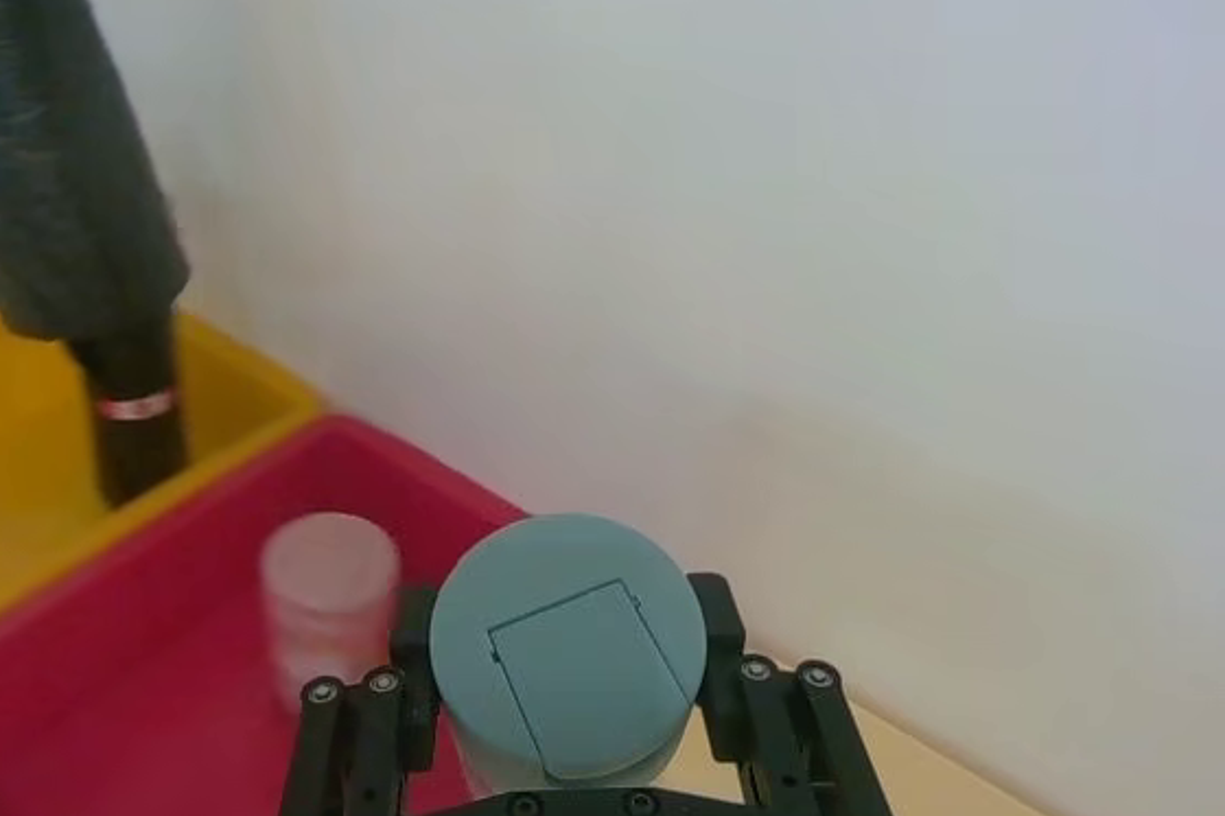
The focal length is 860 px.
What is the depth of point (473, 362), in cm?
36.6
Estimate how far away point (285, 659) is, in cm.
33.7
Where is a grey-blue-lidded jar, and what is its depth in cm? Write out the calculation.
Location: (567, 633)
Endpoints: (431, 658), (704, 644)
Apparent size = sqrt((704 - 431)**2 + (658 - 644)**2) = 273 px
Real size ~ 4.8 cm
Distance = focal length * real size / apparent size = 860 * 4.8 / 273 = 15.1 cm
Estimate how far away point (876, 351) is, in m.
0.27
